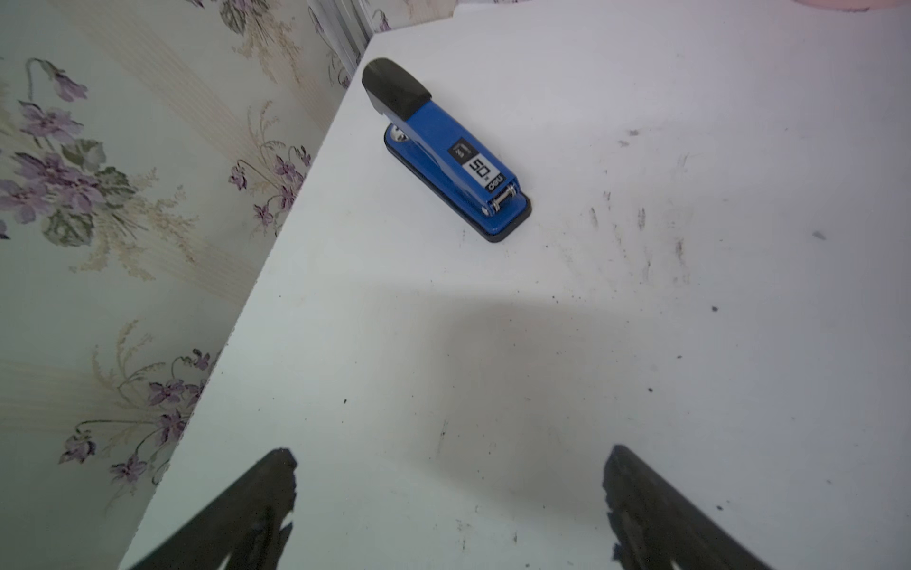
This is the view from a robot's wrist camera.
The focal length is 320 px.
range to the blue stapler at 448,153 from gripper tips - 16 centimeters
